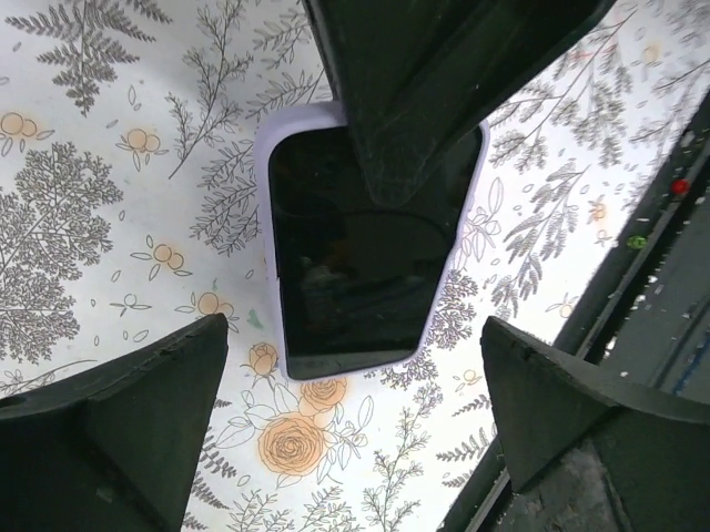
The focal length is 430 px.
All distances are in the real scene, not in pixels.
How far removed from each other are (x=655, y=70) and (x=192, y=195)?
280 mm

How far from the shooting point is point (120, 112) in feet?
0.73

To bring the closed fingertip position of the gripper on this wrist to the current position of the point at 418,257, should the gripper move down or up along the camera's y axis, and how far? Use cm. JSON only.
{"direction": "up", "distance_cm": 2.4}

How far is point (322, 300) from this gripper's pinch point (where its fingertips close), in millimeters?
28

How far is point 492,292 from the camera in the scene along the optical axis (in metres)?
0.26

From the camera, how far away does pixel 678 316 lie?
0.28 m

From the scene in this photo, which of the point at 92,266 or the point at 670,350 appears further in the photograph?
the point at 670,350

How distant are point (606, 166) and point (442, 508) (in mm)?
239

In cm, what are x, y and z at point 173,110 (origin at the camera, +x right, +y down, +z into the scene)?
(-9.6, -8.4, 22.5)

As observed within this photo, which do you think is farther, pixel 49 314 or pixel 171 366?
pixel 49 314

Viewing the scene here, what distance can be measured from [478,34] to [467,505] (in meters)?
0.28

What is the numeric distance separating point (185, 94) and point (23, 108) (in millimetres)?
80

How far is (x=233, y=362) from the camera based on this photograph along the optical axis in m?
0.25

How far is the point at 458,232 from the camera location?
0.17 m

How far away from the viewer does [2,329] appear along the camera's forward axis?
229mm

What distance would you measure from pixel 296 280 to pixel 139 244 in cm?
11.9

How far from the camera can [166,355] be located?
0.338 feet

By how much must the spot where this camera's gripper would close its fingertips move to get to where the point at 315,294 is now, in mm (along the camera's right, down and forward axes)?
(-14, -10, 21)

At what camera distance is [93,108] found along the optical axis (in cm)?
22.0

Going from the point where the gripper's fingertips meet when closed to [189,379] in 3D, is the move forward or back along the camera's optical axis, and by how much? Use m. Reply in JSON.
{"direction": "back", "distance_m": 0.034}

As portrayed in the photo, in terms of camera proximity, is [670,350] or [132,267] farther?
[670,350]

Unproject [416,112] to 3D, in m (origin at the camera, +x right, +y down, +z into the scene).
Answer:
(0.016, -0.041, 0.113)

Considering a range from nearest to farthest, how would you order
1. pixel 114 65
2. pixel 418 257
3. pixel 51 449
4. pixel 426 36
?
pixel 51 449 → pixel 426 36 → pixel 418 257 → pixel 114 65

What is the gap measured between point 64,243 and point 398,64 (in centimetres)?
21.0

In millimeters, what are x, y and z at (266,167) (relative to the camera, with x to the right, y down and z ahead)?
(-26, -30, 126)

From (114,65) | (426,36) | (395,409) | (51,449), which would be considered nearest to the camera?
(51,449)

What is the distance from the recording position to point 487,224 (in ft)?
0.84
